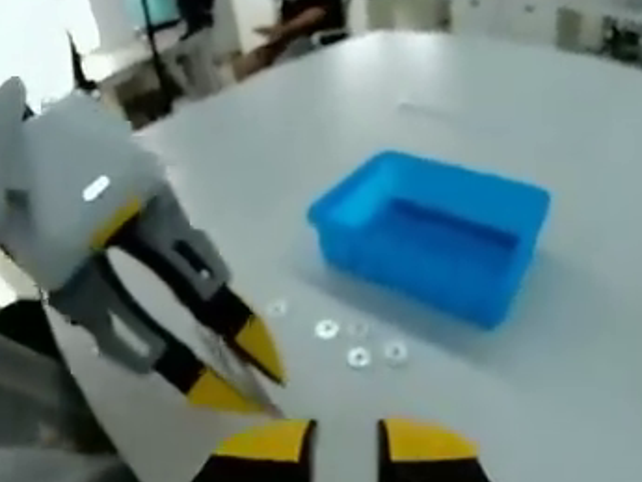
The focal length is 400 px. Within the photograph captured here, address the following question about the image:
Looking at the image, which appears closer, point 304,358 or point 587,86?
point 304,358

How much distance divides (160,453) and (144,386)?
62mm

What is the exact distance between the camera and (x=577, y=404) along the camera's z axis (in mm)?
202

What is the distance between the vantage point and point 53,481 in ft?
0.647

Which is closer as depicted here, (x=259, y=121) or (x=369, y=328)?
(x=369, y=328)

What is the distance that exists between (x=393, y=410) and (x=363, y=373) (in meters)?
0.035

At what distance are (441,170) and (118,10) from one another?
3791 mm

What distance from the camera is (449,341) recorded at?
0.264 metres

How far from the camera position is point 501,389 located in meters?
0.226

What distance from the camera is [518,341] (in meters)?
0.251

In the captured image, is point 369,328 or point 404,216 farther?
point 404,216

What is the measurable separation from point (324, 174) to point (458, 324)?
25.9cm

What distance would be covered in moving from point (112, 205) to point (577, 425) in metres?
0.280

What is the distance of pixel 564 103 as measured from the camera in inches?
21.74

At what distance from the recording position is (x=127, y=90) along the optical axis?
2.182m

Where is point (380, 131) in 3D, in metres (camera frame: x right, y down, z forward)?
(0.083, -0.155, 0.541)

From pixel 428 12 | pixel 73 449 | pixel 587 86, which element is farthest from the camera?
pixel 428 12

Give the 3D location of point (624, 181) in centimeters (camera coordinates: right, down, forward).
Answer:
(35.8, -6.8, 36.6)

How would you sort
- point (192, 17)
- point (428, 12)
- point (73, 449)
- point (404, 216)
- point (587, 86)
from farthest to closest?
point (428, 12) → point (192, 17) → point (587, 86) → point (404, 216) → point (73, 449)

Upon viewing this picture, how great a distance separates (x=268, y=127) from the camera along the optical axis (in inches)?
24.29

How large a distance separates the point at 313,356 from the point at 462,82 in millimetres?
602

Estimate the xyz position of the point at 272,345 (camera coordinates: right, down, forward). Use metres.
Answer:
(-0.028, 0.061, 0.224)

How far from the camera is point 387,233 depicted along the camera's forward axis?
362 millimetres
